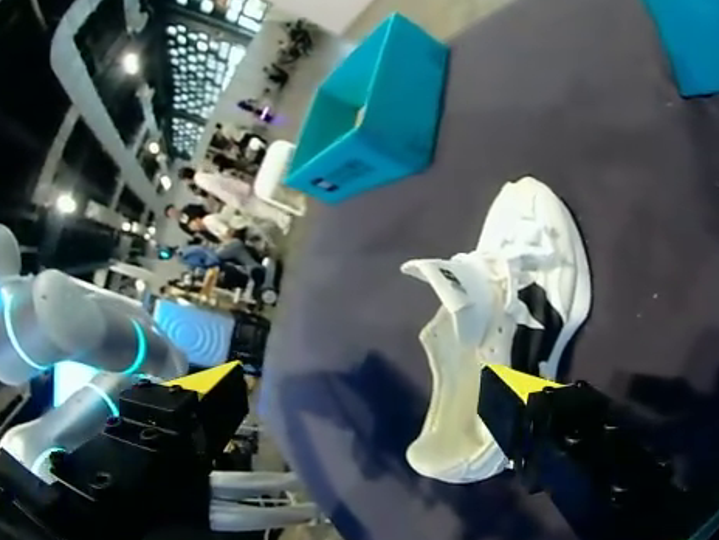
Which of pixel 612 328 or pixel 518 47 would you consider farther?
pixel 518 47

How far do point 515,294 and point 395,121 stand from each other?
355 mm

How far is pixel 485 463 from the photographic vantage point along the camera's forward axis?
206 millimetres

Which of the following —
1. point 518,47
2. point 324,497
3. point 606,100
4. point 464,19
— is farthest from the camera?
point 464,19

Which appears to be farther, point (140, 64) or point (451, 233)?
point (140, 64)

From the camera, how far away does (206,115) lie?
608.9cm

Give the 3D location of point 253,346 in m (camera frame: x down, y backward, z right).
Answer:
(0.833, -3.311, -1.135)

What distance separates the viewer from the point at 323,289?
0.728 m

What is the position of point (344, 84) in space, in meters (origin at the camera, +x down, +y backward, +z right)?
(-0.475, -0.743, -0.039)

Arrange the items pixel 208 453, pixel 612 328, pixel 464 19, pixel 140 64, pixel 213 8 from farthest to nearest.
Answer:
pixel 140 64, pixel 213 8, pixel 464 19, pixel 612 328, pixel 208 453

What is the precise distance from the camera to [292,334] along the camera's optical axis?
0.823 m

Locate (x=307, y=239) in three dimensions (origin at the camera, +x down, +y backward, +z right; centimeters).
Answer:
(-8.4, -89.9, -14.5)

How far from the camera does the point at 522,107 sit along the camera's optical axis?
0.353m

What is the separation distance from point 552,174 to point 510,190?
71 millimetres

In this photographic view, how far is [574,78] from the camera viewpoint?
284 mm

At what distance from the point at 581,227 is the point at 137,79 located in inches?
304.83

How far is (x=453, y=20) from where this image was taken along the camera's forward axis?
2.031 metres

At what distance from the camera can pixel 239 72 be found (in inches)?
213.98

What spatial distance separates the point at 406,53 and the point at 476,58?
12.5 cm

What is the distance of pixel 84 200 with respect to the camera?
4.630 meters

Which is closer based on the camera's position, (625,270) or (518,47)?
(625,270)

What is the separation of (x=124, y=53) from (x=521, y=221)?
7301 millimetres

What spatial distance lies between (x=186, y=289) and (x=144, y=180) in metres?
3.879
